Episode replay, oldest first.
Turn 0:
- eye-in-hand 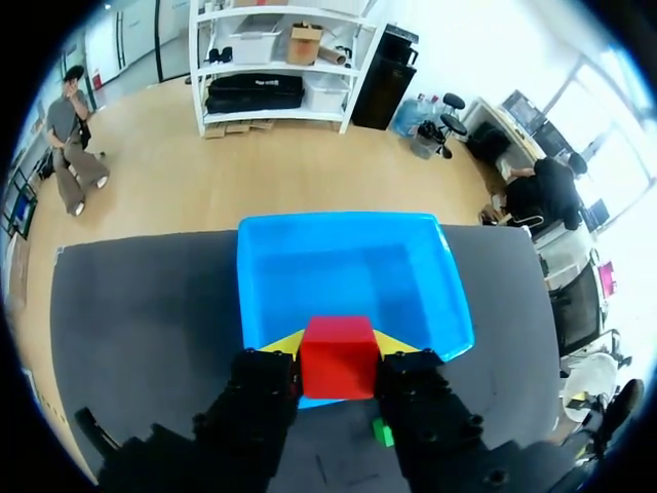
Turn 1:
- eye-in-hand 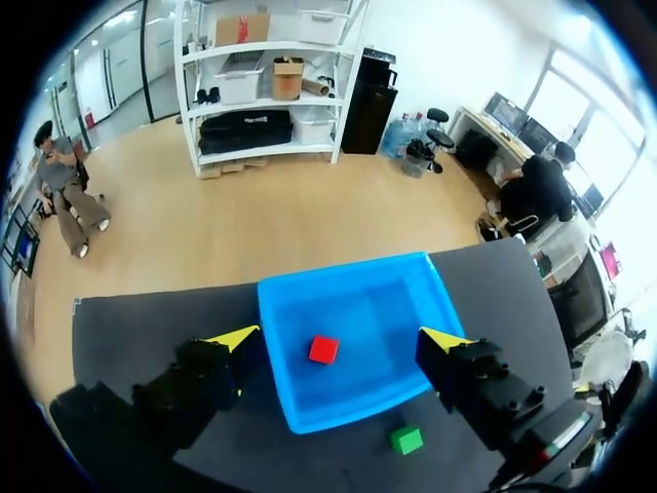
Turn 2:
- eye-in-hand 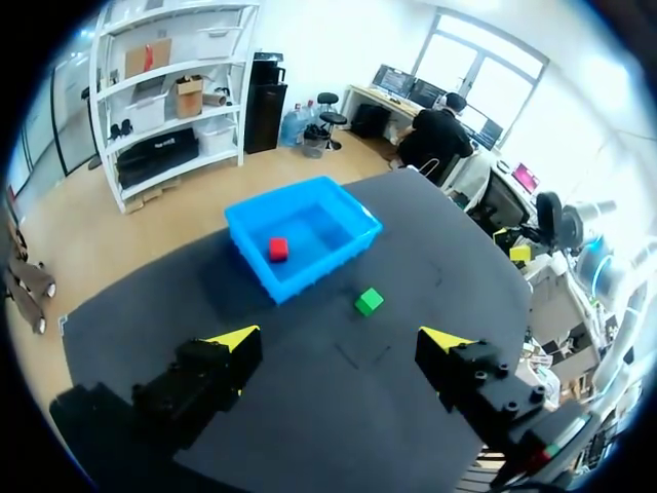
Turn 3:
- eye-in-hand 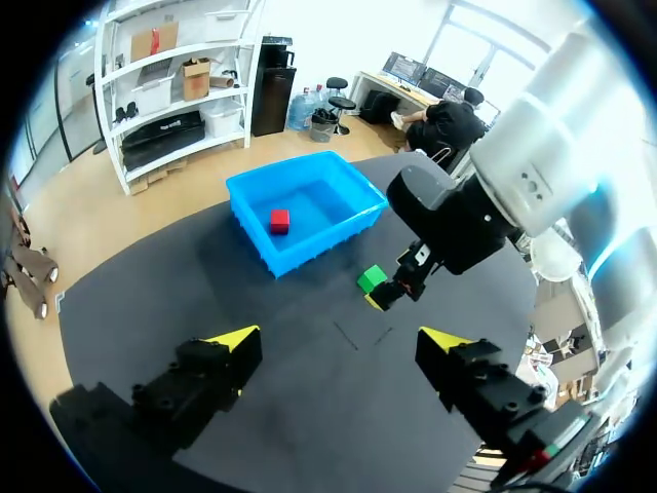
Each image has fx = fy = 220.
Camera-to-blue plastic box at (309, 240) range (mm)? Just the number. 273
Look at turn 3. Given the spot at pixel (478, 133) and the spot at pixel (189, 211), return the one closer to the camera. spot at pixel (189, 211)
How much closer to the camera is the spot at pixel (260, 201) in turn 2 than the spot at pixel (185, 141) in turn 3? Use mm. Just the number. 813
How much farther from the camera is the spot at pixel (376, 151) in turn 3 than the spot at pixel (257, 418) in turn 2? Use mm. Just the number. 1922
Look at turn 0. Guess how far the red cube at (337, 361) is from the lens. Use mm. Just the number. 87
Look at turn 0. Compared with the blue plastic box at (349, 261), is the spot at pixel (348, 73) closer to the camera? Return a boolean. false
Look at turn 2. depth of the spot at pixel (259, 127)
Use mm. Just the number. 1606
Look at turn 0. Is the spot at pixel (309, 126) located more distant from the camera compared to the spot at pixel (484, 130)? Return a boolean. false
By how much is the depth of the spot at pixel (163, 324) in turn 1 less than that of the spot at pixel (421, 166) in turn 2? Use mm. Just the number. 1532
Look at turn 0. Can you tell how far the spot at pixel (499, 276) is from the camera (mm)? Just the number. 344
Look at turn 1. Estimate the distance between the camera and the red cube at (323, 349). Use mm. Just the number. 229
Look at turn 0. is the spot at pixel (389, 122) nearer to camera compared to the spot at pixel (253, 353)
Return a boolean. false
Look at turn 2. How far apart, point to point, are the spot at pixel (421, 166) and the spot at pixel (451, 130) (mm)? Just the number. 453
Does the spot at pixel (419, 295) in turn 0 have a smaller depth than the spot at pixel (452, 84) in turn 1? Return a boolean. true
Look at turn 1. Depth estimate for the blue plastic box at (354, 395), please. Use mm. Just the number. 229
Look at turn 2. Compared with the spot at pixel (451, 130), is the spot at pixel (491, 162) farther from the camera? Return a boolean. true
